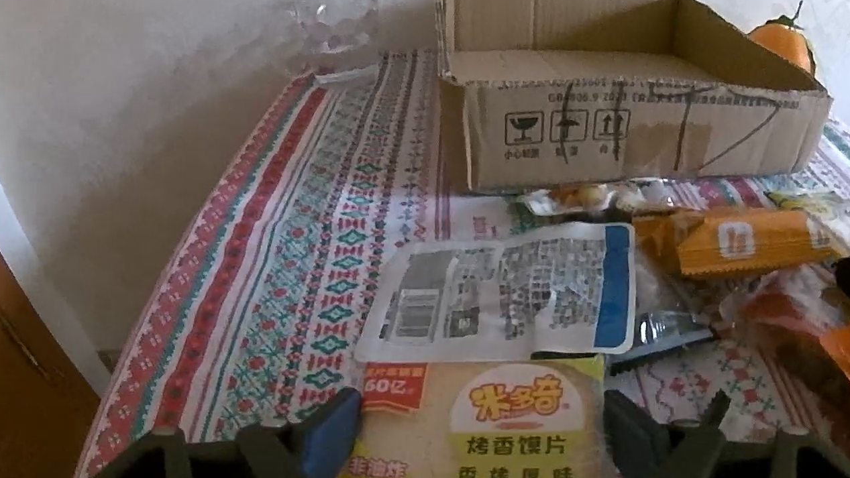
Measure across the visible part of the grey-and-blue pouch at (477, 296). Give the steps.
True span ≈ 11.5 cm
Edges: (372, 304), (635, 285)
Span in the image = sqrt((635 - 372)^2 + (304 - 285)^2) = 264 px
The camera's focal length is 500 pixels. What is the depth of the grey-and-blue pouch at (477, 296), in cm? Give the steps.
Depth = focal length * true span / span in the image = 500 * 11.5 / 264 = 21.8 cm
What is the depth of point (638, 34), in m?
0.450
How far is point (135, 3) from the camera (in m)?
0.384
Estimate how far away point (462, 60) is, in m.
0.426
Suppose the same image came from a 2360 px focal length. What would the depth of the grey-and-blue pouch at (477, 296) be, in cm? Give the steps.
Depth = focal length * true span / span in the image = 2360 * 11.5 / 264 = 102.8 cm
